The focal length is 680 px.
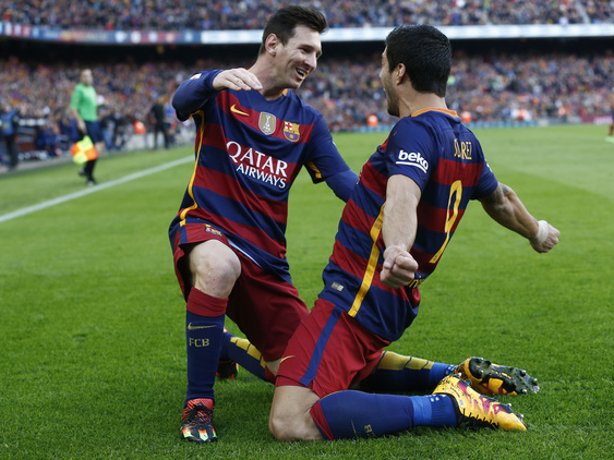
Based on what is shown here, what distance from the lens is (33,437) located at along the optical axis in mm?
2890

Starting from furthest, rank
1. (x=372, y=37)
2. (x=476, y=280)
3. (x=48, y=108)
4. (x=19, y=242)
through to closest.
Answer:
(x=372, y=37) > (x=48, y=108) > (x=19, y=242) > (x=476, y=280)

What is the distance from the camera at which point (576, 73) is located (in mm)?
47482

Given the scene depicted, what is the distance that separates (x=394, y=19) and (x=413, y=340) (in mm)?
45215

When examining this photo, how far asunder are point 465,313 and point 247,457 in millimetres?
2569

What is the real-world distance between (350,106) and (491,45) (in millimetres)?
13769

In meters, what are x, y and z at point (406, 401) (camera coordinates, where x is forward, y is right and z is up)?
(2.82, 0.41, -0.71)

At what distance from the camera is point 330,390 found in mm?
2867

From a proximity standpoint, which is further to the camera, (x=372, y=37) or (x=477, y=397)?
(x=372, y=37)

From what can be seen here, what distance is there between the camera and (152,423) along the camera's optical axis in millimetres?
3078

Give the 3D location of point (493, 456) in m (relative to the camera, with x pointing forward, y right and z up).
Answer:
(2.56, 0.70, -0.85)

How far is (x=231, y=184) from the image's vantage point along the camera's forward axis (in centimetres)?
340

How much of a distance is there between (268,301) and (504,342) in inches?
61.8

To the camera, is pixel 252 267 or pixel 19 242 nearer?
pixel 252 267

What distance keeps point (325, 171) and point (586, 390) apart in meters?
1.69

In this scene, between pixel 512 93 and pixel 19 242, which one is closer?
pixel 19 242

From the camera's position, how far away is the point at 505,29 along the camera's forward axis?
46418mm

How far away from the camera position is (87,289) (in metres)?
5.90

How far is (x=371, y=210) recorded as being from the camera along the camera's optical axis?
298cm

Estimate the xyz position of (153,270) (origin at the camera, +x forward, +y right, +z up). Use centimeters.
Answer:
(663, -151, -40)

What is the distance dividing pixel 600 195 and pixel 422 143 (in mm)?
8974

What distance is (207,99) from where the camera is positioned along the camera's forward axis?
11.0 feet

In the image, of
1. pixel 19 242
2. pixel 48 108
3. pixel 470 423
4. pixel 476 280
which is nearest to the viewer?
pixel 470 423
